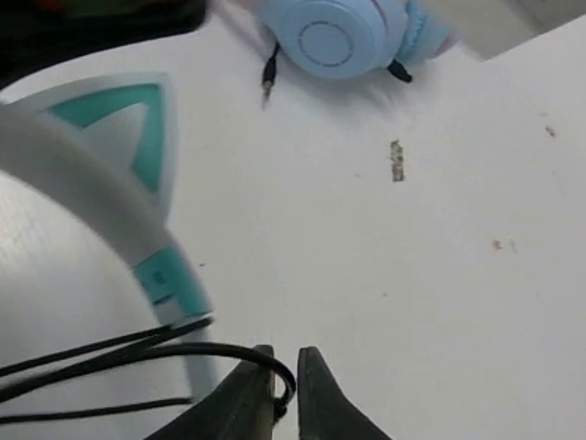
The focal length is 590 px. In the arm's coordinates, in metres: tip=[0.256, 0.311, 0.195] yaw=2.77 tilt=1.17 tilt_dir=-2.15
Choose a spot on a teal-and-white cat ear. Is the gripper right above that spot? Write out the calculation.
Teal-and-white cat ear: at (121, 116)
Spot straight below the gripper: (153, 397)
Error right in the picture ≈ -0.042 m
Error up in the picture ≈ 0.074 m
Picture right, in the arm's axes = (cos(yaw), sin(yaw)) = (cos(2.77), sin(2.77)) = (-0.932, 0.363)
Picture up, in the arm's axes = (-sin(yaw), cos(yaw)) = (-0.363, -0.932)
Move = error right × picture right + error up × picture up = -0.042 × (-0.932, 0.363) + 0.074 × (-0.363, -0.932) = (0.012, -0.084) m
New position = tip + move = (0.256, 0.311) + (0.012, -0.084) = (0.268, 0.227) m
Length of the move = √(0.012² + (-0.084)²) = 0.085 m
Lined up (within 0.02 m)? 0.085 ≥ 0.02, so no
